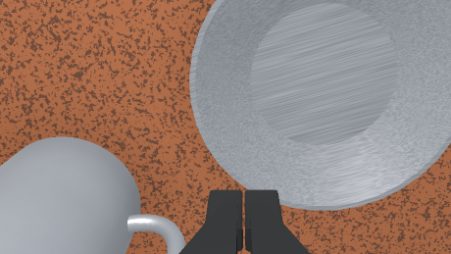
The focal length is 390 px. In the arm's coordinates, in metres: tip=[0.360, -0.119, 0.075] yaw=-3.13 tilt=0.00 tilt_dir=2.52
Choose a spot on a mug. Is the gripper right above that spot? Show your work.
Mug: at (39, 237)
Spot straight below the gripper: (241, 98)
Error right in the image ≈ -0.085 m
Error up in the image ≈ -0.035 m
Image right, in the arm's axes = (cos(yaw), sin(yaw)) = (cos(-3.13), sin(-3.13)) = (-1.000, -0.012)
Image up, in the arm's axes = (-sin(yaw), cos(yaw)) = (0.012, -1.000)
Move = error right * image right + error up * image up = -0.085 * (-1.000, -0.012) + (-0.035) * (0.012, -1.000) = (0.085, 0.036) m
New position = tip + move = (0.360, -0.119) + (0.085, 0.036) = (0.445, -0.083) m
Length of the move = sqrt(0.085^2 + 0.036^2) = 0.092 m
Lined up (within 0.02 m)? 0.092 >= 0.02, so no
